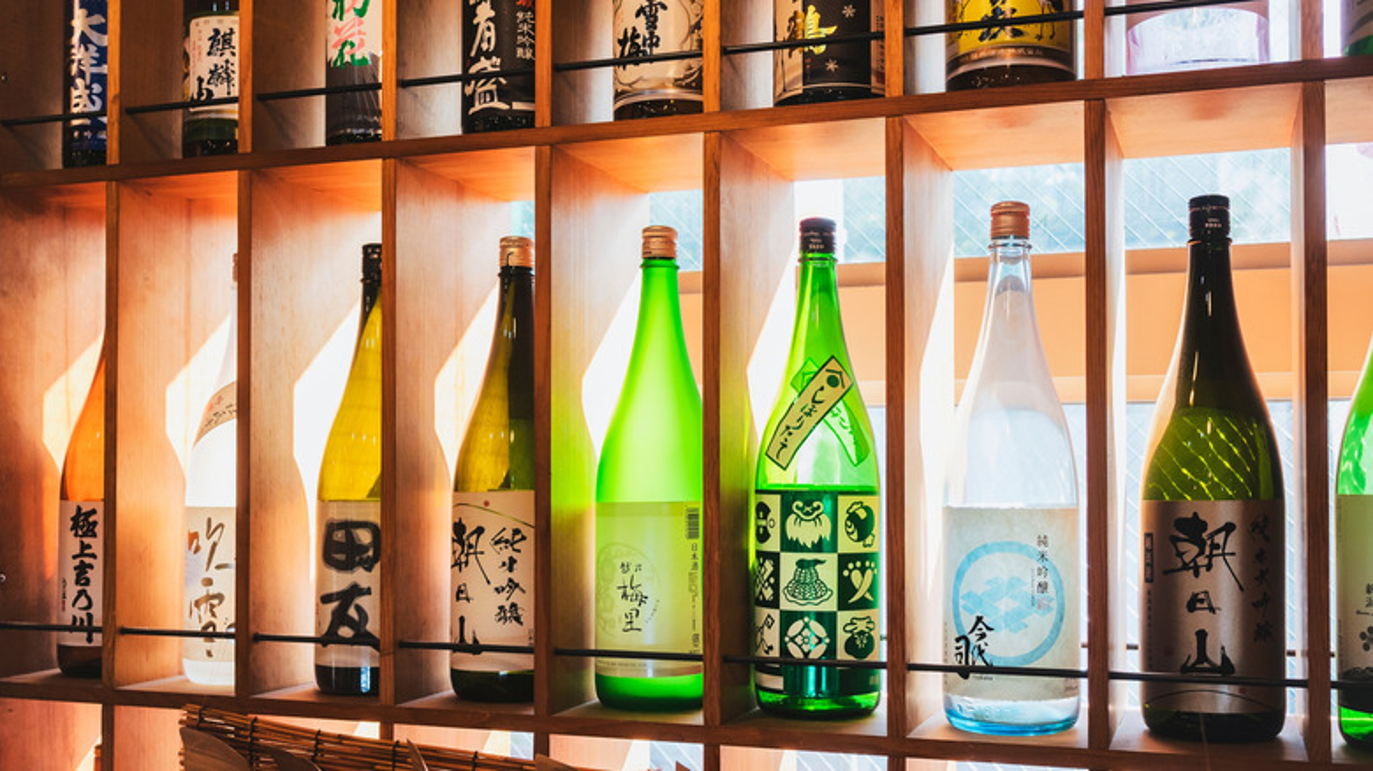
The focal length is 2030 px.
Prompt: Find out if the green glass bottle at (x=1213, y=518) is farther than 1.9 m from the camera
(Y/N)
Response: N.

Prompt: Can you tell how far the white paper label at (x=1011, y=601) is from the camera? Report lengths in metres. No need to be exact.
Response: Around 1.5 m.

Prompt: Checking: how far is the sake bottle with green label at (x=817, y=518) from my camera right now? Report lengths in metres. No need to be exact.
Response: Around 1.6 m.

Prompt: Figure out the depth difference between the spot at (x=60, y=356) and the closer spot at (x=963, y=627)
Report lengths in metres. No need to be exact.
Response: Around 0.4 m.

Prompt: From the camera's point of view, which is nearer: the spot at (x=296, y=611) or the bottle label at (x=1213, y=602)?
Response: The bottle label at (x=1213, y=602).

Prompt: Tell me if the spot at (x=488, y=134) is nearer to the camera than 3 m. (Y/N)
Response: Y.

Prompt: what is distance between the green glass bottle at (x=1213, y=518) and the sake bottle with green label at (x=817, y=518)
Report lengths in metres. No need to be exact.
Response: Around 0.3 m.

